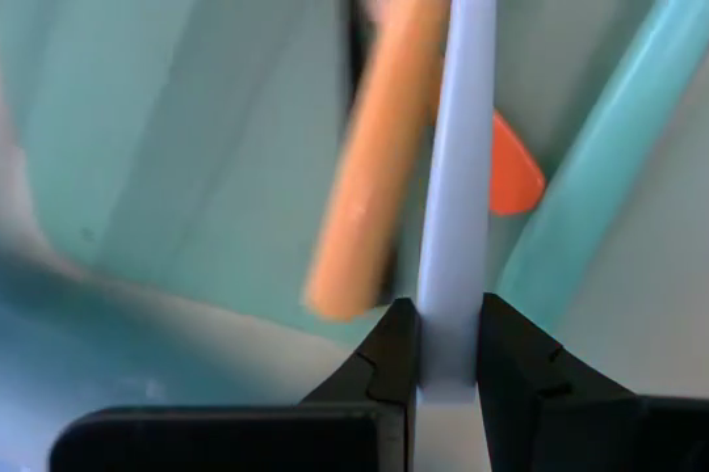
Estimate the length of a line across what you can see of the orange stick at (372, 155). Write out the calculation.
True span: about 1.9 cm
Endpoints: (342, 149), (413, 164)
Span in pixels = sqrt((413 - 342)^2 + (164 - 149)^2) = 73 px
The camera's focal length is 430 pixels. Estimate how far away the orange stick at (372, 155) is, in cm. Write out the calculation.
Depth = focal length * true span / span in pixels = 430 * 1.9 / 73 = 11.2 cm
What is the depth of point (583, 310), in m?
0.136
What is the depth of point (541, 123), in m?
0.105
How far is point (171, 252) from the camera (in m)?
0.142
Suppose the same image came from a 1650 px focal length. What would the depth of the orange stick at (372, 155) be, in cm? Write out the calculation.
Depth = focal length * true span / span in pixels = 1650 * 1.9 / 73 = 42.9 cm
